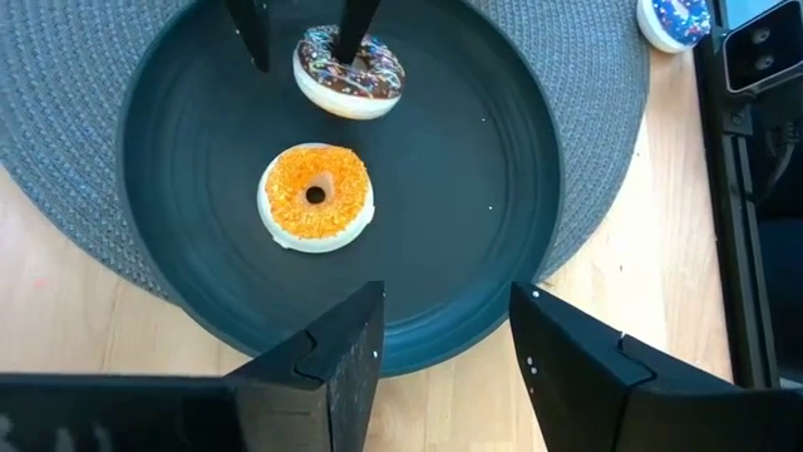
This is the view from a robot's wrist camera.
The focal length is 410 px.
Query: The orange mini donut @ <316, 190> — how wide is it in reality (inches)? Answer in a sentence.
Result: The orange mini donut @ <316, 190> measures 1.9 inches across.
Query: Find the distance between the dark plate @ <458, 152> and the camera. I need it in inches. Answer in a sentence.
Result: Relative to the camera, the dark plate @ <458, 152> sits at a depth of 8.4 inches.
